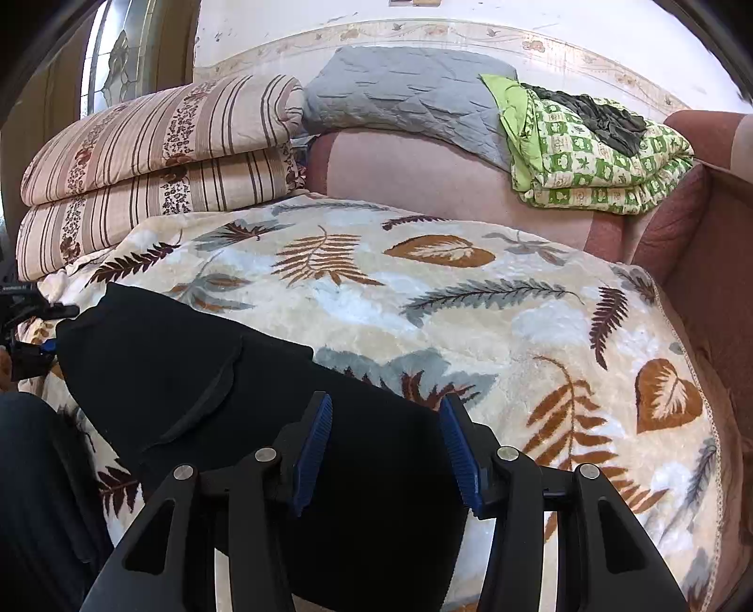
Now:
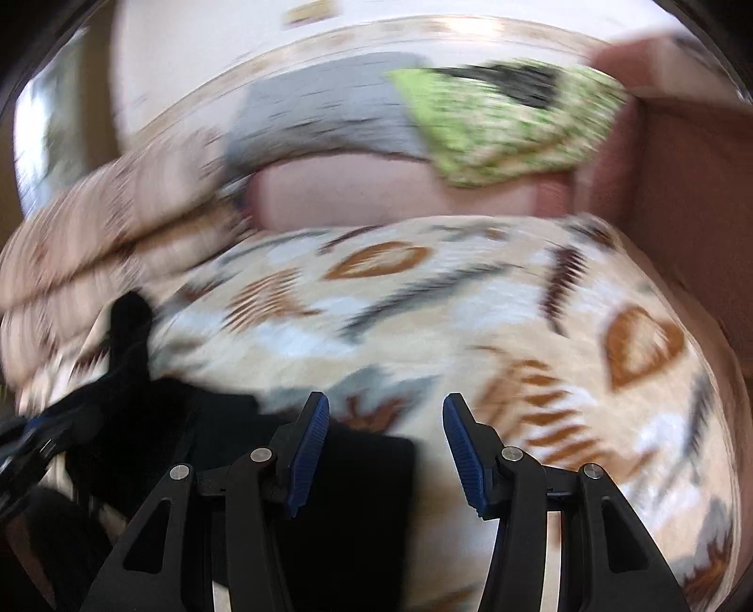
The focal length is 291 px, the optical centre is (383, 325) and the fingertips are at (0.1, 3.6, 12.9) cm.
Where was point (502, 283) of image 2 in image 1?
[558, 304]
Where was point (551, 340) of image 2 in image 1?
[596, 369]
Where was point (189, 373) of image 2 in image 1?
[229, 311]
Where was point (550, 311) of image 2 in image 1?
[597, 343]
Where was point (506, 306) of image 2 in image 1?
[565, 326]
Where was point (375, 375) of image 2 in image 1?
[433, 360]
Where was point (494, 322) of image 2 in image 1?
[556, 338]
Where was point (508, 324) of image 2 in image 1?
[568, 343]
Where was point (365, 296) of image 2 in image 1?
[426, 281]
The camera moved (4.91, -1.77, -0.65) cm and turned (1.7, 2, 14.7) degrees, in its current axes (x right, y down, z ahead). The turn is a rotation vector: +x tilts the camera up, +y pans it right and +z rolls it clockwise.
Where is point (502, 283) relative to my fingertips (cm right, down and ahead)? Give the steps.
Match in image 1: (558, 304)
Lens distortion: too large to triangulate
Depth by eye: about 31.2 cm
Right of the camera: about 13.6 cm
Down from the camera: about -4.8 cm
Offset = (right, down, depth) - fingertips = (13.6, -4.8, 31.2) - (0.1, 3.6, 12.9) = (13.5, -8.4, 18.3) cm
Between the fingers? no
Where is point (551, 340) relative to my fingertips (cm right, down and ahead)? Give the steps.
Match in image 1: (596, 369)
Lens distortion: too large to triangulate
Depth by eye: about 25.0 cm
Right of the camera: about 16.4 cm
Down from the camera: about 1.5 cm
Offset = (right, down, depth) - fingertips = (16.4, 1.5, 25.0) - (0.1, 3.6, 12.9) = (16.3, -2.1, 12.1) cm
Between the fingers? no
